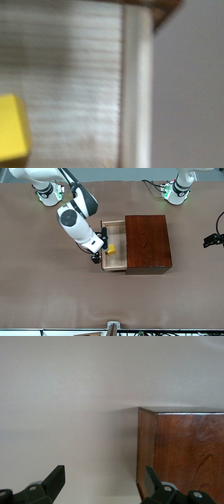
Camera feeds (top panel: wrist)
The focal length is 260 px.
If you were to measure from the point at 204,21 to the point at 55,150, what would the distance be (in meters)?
0.317

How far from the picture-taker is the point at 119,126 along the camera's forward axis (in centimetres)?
26.4

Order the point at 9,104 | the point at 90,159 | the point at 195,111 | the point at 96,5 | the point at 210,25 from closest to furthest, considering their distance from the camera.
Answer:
the point at 9,104
the point at 90,159
the point at 96,5
the point at 195,111
the point at 210,25

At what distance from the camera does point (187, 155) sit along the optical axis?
0.385 m

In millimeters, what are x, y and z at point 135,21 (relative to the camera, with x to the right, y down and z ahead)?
(20, -55, 246)

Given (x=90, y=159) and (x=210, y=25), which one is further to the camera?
(x=210, y=25)

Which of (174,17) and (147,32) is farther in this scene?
(174,17)

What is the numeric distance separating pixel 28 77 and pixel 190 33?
0.275m

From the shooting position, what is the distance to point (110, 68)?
27.3 centimetres

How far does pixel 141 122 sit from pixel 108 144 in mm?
58

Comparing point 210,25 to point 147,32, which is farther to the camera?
point 210,25

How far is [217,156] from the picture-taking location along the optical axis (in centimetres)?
39.5

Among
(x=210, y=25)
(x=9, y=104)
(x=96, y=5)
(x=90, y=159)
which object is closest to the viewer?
(x=9, y=104)

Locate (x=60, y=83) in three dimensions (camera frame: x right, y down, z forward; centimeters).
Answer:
(-5.1, -0.1, 26.0)

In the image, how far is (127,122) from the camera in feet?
0.812

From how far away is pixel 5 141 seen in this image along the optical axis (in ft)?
0.630

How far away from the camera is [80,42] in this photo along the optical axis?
272 millimetres

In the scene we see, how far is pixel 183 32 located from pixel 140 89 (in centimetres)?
23.7

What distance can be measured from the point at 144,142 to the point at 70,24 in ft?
0.464

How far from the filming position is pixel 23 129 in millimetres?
202

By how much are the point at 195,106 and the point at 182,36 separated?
0.109m

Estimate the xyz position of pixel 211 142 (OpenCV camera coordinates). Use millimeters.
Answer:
(145, 87, 397)

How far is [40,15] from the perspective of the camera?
0.878 ft
